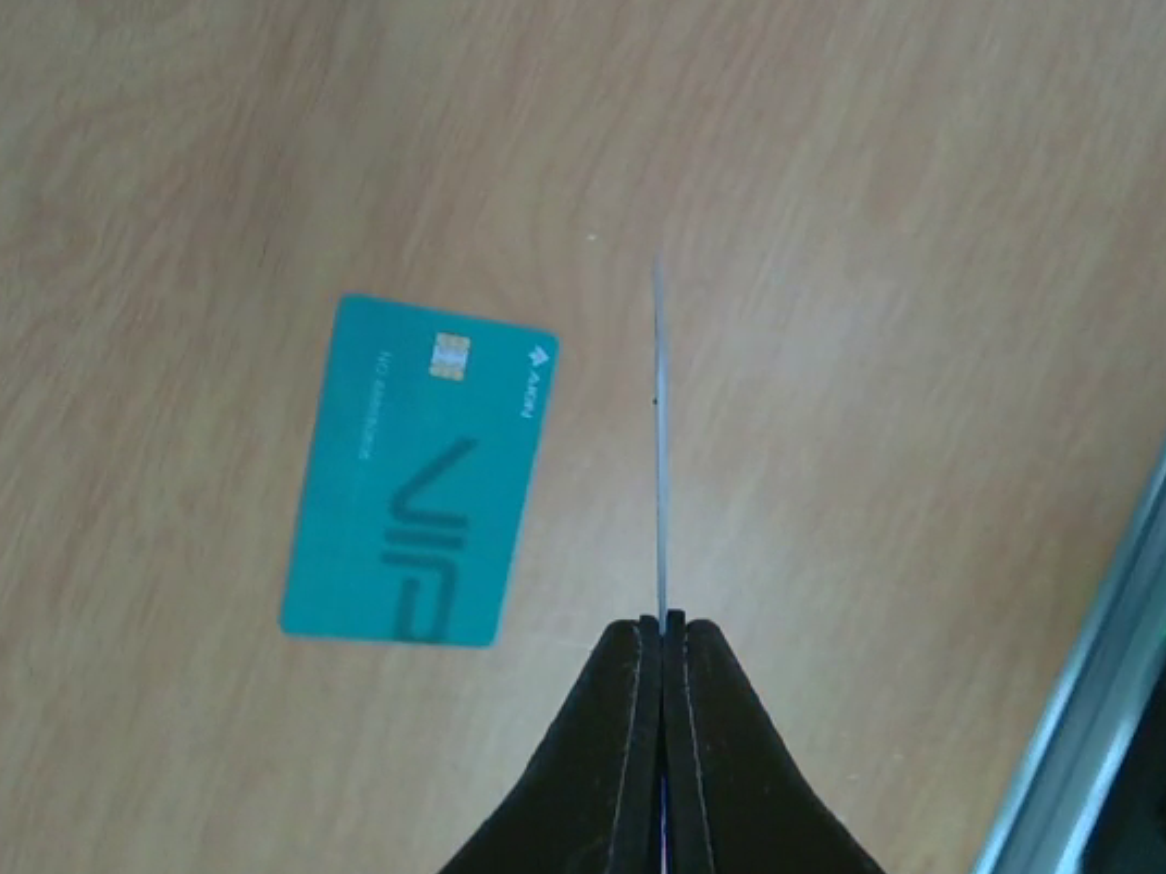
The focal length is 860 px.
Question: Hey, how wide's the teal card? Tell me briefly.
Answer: About 53 mm, judging by the image.

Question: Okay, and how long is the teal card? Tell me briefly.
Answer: My estimate is 84 mm.

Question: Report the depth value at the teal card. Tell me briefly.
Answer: 209 mm, roughly.

